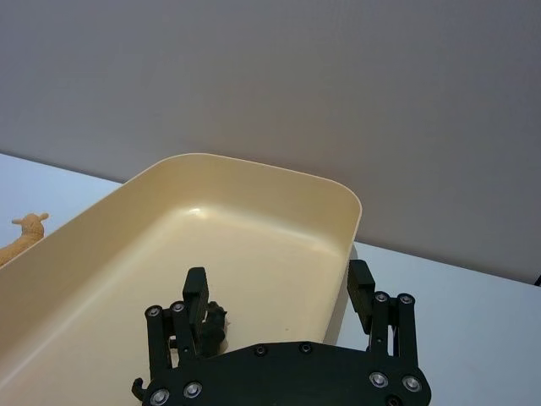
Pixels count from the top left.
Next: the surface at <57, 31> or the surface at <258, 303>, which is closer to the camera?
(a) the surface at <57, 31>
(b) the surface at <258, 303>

b

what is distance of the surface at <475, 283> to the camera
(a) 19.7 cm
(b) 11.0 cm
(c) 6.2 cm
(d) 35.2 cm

d

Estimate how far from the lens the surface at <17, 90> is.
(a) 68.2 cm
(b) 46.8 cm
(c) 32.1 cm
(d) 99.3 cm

b

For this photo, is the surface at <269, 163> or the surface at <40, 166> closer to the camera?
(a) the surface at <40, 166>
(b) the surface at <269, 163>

b

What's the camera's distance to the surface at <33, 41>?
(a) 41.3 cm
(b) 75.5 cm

a

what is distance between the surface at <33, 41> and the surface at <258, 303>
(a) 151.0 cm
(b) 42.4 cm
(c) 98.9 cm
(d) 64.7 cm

b

